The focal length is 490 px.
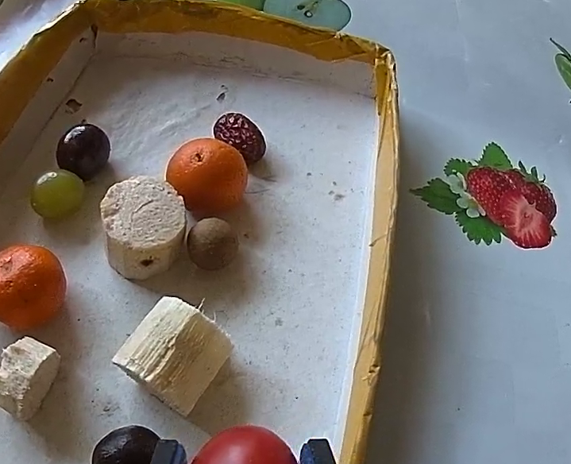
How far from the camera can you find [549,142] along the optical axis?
28.8 cm

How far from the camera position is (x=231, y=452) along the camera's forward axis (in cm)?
10.0

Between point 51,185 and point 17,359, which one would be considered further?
point 51,185

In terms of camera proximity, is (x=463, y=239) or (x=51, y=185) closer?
(x=51, y=185)

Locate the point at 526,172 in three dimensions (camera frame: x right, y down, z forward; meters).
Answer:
(0.147, -0.042, 0.273)

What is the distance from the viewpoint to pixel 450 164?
0.872 ft

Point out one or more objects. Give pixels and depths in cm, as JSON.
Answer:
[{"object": "tray", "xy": [377, 253], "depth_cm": 18.9}]

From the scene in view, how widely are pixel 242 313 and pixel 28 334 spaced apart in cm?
9.2

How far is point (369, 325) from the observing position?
6.67 inches

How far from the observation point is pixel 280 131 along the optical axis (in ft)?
0.854

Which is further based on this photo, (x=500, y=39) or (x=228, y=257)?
(x=500, y=39)

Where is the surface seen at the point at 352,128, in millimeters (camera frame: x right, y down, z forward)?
(37, -58, 266)

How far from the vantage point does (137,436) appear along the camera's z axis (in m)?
0.146

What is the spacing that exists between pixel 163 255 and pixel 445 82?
216mm

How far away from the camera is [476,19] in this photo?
1.078 feet

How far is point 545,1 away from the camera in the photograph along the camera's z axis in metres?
0.373

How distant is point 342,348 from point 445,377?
47 millimetres

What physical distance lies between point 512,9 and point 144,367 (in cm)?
38.8
